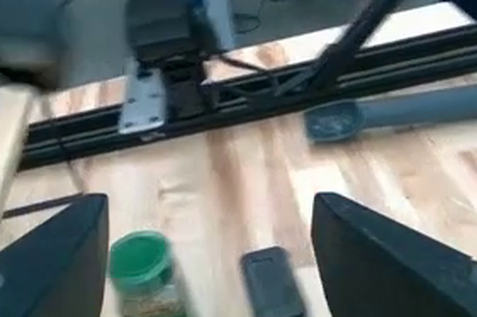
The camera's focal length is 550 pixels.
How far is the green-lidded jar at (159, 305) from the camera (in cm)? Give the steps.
True size ≈ 4.2 cm
Endpoints: (123, 316), (186, 298)
Apparent size = √((186 - 123)² + (316 - 298)²) = 66 px
Distance from the camera = focal length × true size / apparent size = 550 × 4.2 / 66 = 35.0 cm
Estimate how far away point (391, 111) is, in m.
0.54
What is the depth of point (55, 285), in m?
0.07
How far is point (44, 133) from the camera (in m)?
0.70
